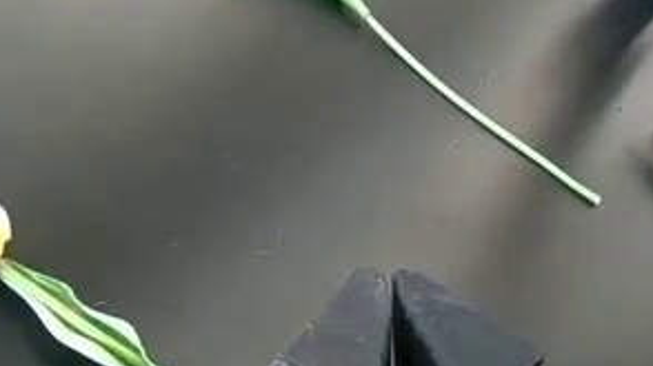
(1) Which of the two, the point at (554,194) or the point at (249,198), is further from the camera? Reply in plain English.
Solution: The point at (554,194), I'd say.
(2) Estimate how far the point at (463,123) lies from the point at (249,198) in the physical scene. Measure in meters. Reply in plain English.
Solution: Roughly 0.165 meters.
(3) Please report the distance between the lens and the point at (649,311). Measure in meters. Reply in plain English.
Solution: About 0.418 meters.
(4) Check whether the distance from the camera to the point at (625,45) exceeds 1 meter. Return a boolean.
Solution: False
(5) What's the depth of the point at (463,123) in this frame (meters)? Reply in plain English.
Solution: It's roughly 0.455 meters from the lens.
